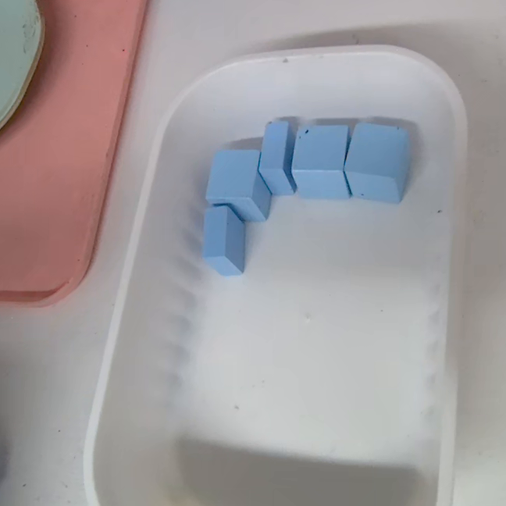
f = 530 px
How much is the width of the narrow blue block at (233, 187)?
about 1.3 inches

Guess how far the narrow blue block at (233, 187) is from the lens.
about 12.0 inches

